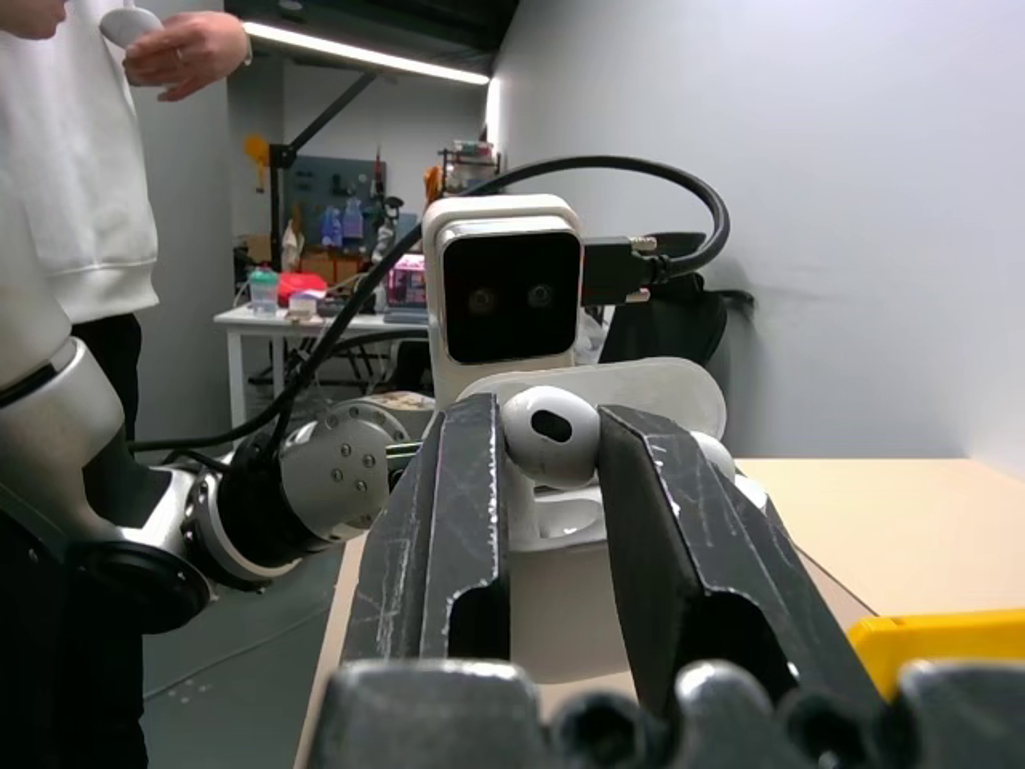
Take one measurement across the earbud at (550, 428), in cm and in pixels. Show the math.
True span ≈ 1.6 cm
Edges: (550, 386), (550, 486)
Apparent span = 486 − 386 = 100 px
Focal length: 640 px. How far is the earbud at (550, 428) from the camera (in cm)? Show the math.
Depth = focal length × true span / apparent span = 640 × 1.6 / 100 = 10.2 cm
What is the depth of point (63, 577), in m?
0.282
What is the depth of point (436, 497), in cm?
6.8
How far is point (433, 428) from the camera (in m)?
0.085
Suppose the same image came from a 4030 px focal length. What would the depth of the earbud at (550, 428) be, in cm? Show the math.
Depth = focal length × true span / apparent span = 4030 × 1.6 / 100 = 64.5 cm
